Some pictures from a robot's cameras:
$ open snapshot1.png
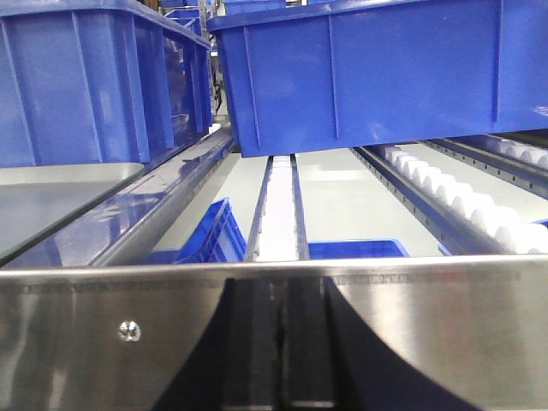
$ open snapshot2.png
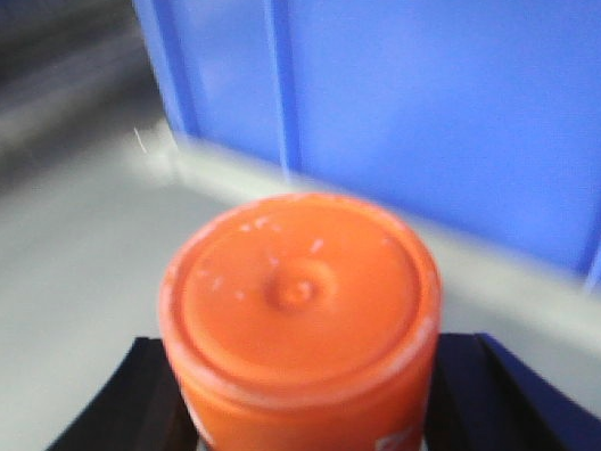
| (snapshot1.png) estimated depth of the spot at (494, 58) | 19.4 in |
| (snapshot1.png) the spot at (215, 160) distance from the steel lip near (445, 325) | 16.0 in |
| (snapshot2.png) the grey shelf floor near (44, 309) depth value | 9.9 in |
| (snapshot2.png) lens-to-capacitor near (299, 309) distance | 3.2 in |
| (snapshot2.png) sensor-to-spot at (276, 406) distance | 2.9 in |
